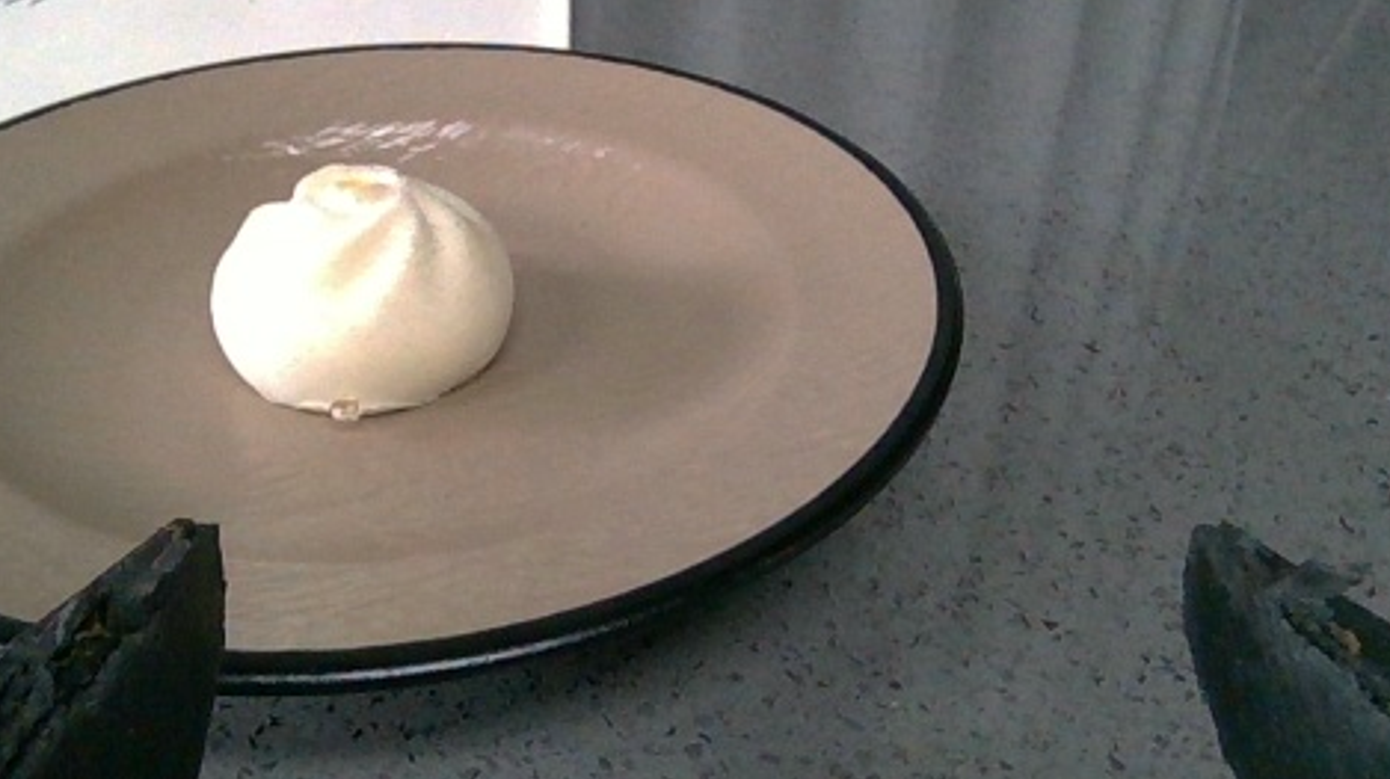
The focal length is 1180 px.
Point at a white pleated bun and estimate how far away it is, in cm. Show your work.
Pixel: (363, 291)
Edges: (224, 257), (508, 331)
Apparent size = sqrt((508 - 224)^2 + (331 - 257)^2) = 293 px
Real size ≈ 5.9 cm
Depth = focal length * real size / apparent size = 1180 * 5.9 / 293 = 23.8 cm
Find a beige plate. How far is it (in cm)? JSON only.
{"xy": [760, 253], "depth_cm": 26.0}
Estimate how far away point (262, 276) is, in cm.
22.0
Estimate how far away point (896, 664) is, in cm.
20.3
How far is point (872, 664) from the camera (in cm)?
20.3
